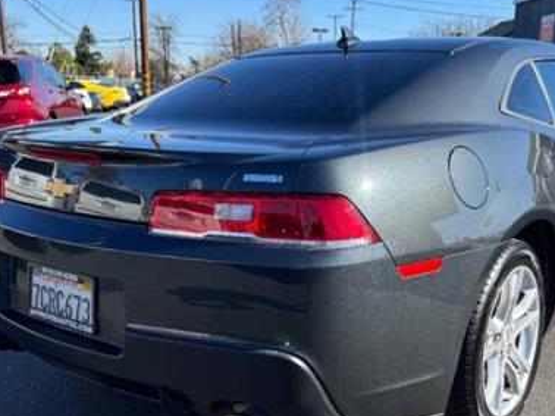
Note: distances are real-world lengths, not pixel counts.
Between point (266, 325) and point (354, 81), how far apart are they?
4.29ft

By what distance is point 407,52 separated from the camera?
10.3 feet

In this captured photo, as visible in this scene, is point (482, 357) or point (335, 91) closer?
point (482, 357)

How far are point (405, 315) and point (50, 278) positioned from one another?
46.8 inches

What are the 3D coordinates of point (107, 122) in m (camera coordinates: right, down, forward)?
(-0.70, -0.35, 3.04)

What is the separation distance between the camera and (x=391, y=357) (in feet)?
6.93

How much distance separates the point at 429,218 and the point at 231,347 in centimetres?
73

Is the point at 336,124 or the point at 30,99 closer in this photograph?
the point at 336,124

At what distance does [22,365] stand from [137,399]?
1.42 m

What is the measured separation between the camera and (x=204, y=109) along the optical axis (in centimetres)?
305

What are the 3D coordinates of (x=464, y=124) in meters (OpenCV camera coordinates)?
(0.69, -0.31, 2.60)

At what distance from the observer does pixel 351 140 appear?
225cm

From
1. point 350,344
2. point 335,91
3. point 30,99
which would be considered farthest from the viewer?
point 30,99

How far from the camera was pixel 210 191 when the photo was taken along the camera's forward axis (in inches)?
80.8

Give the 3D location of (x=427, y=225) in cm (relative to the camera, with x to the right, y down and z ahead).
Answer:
(47, 5, 217)

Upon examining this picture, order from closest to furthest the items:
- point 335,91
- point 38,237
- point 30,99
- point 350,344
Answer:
point 350,344 < point 38,237 < point 335,91 < point 30,99

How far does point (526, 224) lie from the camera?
262 centimetres

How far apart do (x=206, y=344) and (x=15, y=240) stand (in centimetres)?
89

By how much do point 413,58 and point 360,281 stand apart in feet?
4.57

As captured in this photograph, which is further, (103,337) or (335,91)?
(335,91)

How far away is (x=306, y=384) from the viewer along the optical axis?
1.99 metres

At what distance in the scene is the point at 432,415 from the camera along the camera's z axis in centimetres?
229

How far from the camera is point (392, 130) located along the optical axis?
241 centimetres
